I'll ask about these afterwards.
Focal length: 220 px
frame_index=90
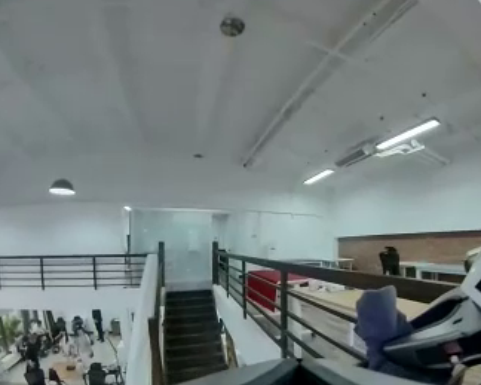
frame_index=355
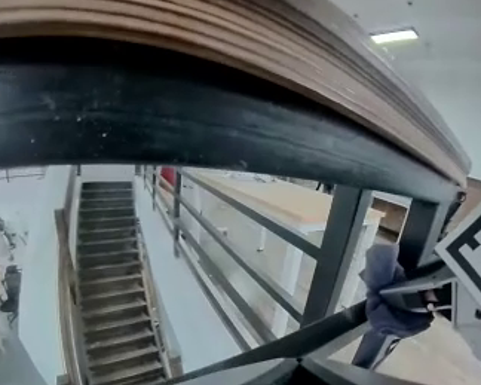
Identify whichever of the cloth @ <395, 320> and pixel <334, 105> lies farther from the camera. cloth @ <395, 320>
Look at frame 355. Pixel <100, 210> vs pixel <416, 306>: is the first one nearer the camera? no
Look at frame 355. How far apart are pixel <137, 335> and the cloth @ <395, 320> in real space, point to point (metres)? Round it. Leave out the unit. 4.2
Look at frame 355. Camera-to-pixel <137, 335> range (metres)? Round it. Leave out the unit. 3.2
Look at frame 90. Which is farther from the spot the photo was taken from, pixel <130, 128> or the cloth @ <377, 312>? pixel <130, 128>
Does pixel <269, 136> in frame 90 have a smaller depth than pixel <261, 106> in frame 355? no
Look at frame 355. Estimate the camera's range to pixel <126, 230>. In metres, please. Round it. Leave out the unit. 4.6
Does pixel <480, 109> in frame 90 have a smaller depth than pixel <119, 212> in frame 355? yes
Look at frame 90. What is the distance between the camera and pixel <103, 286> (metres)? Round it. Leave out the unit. 5.3
